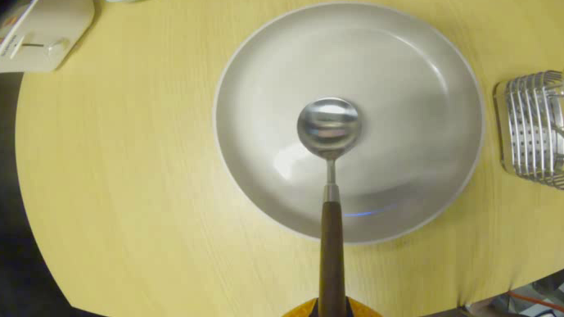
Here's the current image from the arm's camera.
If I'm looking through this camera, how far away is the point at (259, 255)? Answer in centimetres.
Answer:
23.4
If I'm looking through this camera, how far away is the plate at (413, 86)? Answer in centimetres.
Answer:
19.3
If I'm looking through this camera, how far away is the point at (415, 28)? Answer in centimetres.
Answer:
17.3
